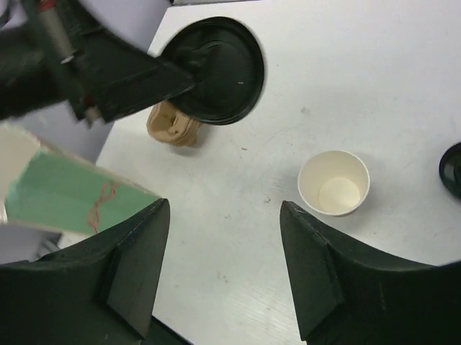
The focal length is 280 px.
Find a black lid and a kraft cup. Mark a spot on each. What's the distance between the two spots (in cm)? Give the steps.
Black lid: pixel (450, 162), depth ≈ 37.2 cm
Kraft cup: pixel (333, 180), depth ≈ 44.7 cm
Gap across the image ≈ 13.1 cm
Depth gap = 44.7 − 37.2 = 7.5 cm
Total distance = √(gap across the image² + depth gap²) = √(13.1² + 7.5²) = 15.1 cm
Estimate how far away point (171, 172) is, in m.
0.597
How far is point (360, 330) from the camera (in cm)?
6.7
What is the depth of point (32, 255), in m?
0.698
